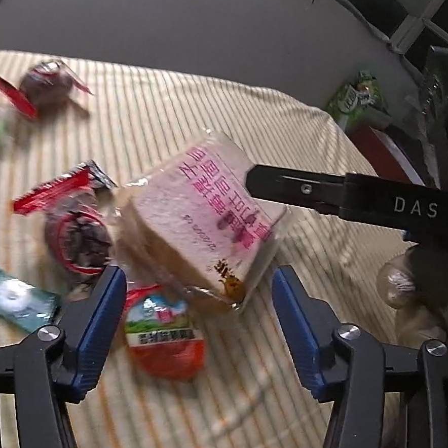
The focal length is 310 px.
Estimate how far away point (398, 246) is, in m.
0.327
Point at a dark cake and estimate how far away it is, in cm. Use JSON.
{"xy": [78, 235], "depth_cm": 14.3}
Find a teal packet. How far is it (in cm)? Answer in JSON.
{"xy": [14, 298], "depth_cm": 12.8}
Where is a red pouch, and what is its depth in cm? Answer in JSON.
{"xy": [165, 336], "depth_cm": 13.9}
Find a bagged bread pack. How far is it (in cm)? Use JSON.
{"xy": [202, 215], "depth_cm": 17.5}
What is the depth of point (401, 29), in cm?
158.4
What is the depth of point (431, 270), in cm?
13.1
